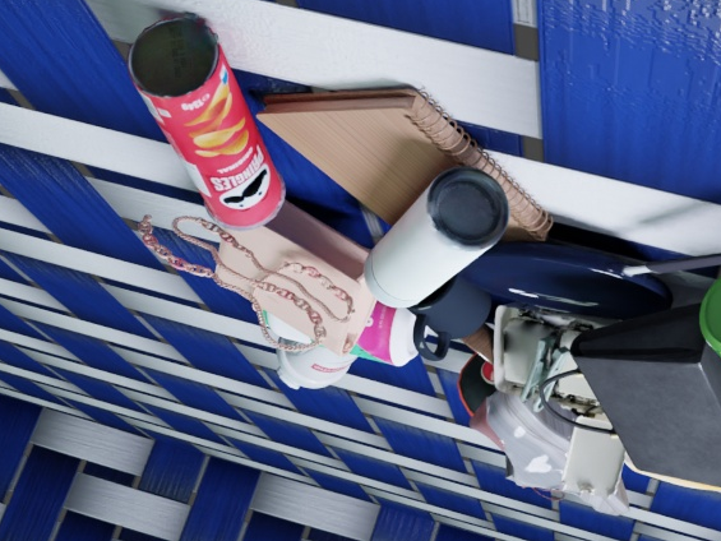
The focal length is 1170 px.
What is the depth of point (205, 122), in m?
0.894
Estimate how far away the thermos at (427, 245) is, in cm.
96.7
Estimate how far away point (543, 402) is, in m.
1.166
